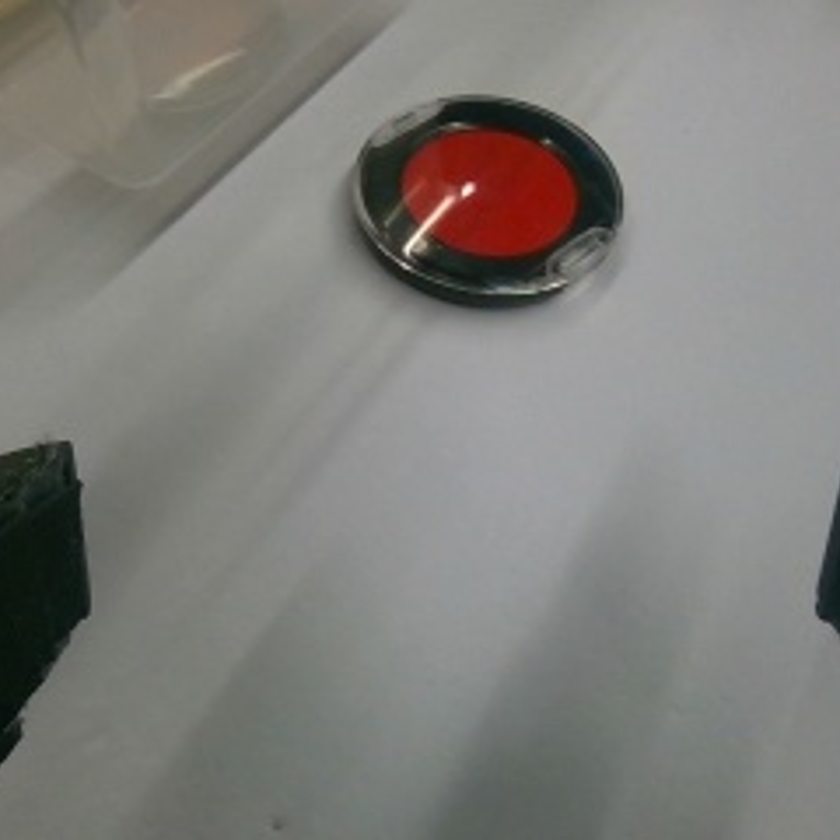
Can I get the width of the red disc @ (484, 183)?
A. 0.9 cm
B. 0.4 cm
C. 4.1 cm
D. 1.9 cm
C
What's the camera depth reading for the red disc @ (484, 183)?
A. 18.0 cm
B. 36.2 cm
A
